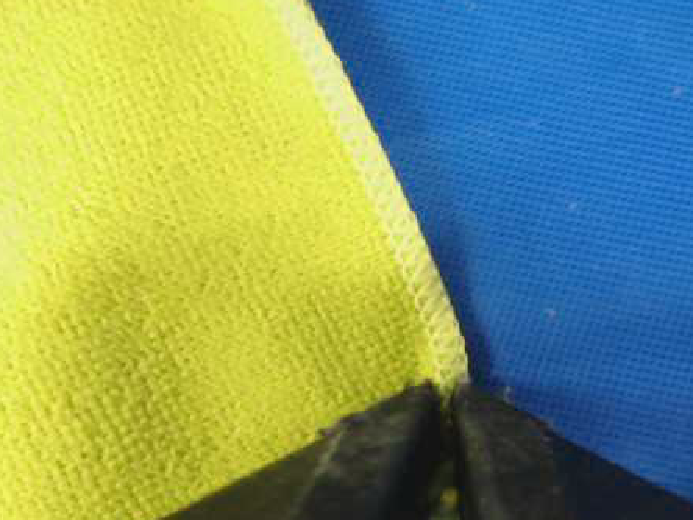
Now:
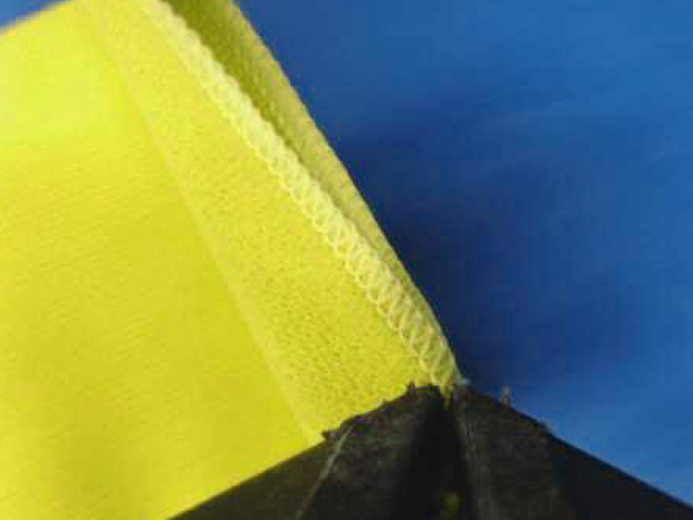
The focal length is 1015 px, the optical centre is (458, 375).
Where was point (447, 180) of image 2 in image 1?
hidden
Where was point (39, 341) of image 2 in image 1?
out of view
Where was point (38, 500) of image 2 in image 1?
out of view
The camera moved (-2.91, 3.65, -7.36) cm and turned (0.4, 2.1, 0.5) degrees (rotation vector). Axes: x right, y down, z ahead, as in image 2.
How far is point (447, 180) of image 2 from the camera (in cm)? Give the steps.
Match in image 1: hidden, so can't triangulate
Depth ≈ 24.3 cm
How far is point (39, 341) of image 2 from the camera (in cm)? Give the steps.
Match in image 1: out of view, so can't triangulate
Depth ≈ 20.5 cm
